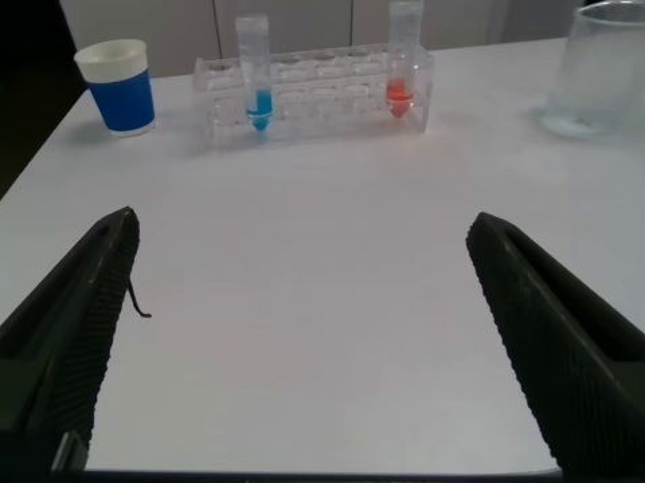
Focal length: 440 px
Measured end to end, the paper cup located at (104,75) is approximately 4.1 inches.
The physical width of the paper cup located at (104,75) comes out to 2.4 inches.
